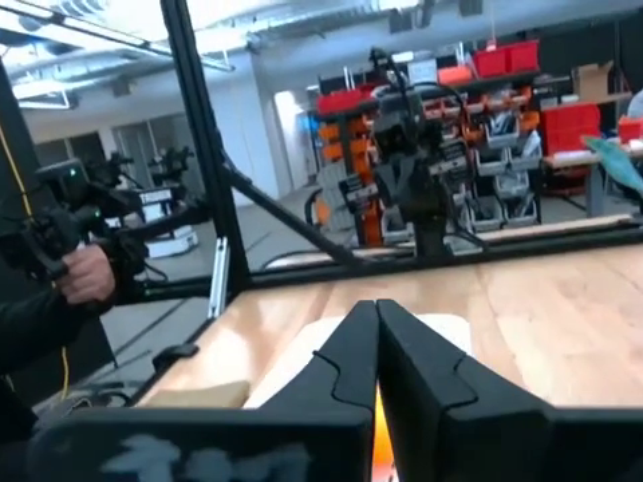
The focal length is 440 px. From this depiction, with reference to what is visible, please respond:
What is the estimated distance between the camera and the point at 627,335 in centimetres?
43.3

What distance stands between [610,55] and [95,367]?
4.11 metres

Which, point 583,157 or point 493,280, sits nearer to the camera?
point 493,280

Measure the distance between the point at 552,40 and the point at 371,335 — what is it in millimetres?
4059

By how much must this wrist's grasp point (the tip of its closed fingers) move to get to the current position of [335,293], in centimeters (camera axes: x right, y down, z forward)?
(1.0, 6.5, 58.3)

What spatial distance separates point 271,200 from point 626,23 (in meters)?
3.77

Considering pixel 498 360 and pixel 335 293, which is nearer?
pixel 498 360

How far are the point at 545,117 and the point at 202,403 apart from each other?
2.06 m

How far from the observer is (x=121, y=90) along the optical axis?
14.104ft

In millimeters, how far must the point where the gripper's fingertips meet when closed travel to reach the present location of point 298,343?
303

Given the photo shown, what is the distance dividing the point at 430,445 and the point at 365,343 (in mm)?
21

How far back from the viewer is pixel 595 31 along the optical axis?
328.0 centimetres

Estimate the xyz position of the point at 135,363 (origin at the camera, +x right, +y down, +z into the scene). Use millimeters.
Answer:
(-985, 652, 2317)

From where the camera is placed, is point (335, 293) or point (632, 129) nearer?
point (335, 293)

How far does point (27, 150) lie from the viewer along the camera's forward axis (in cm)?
206.6

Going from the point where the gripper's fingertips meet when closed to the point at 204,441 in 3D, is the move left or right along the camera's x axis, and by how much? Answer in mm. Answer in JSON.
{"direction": "left", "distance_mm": 22}

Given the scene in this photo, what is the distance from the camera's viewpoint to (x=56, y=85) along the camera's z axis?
4.28 meters

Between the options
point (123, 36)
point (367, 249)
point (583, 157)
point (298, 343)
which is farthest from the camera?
point (123, 36)

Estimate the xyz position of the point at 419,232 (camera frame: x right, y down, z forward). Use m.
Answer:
(0.166, -0.015, 0.728)

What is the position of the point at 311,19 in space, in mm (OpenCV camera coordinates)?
(-99, -2232, 4362)

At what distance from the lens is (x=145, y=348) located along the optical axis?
8.113 ft

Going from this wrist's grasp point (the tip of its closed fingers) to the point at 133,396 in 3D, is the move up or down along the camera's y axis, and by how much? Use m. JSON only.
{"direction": "down", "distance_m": 0.154}

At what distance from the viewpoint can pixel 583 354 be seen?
1.358 ft

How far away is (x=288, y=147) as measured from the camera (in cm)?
464.1

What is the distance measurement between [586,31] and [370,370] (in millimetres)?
4158

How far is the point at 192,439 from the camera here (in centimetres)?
3.5

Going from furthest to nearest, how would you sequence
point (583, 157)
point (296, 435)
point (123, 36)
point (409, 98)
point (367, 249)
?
point (123, 36) → point (583, 157) → point (367, 249) → point (409, 98) → point (296, 435)
